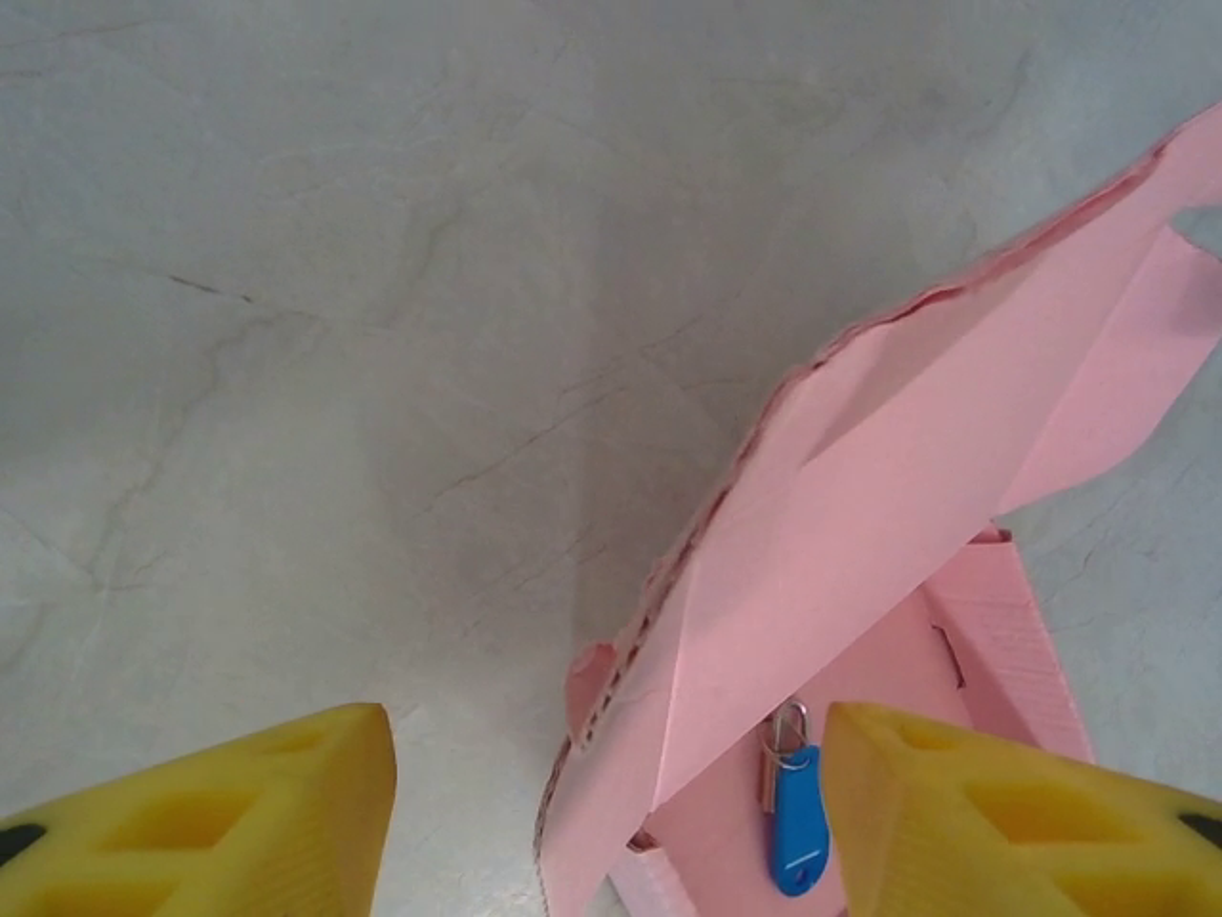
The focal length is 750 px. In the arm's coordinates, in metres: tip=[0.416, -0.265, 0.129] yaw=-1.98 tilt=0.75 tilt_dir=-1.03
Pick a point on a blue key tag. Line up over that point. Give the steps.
Blue key tag: pixel (797, 841)
Where the gripper would land: (400, 654)
Gap right in the picture ≈ 0.118 m
Gap up in the picture ≈ -0.062 m
Picture right, in the arm's axes = (cos(yaw), sin(yaw)) = (cos(-1.98), sin(-1.98)) = (-0.398, -0.917)
Picture up, in the arm's axes = (-sin(yaw), cos(yaw)) = (0.917, -0.398)
Move = gap right × picture right + gap up × picture up = 0.118 × (-0.398, -0.917) + (-0.062) × (0.917, -0.398) = (-0.104, -0.084) m
Goal = tip + move = (0.416, -0.265) + (-0.104, -0.084) = (0.312, -0.349) m
Distance to move = √((-0.104)² + (-0.084)²) = 0.134 m
Lined up before moving (within 0.02 m)? 0.134 ≥ 0.02, so no
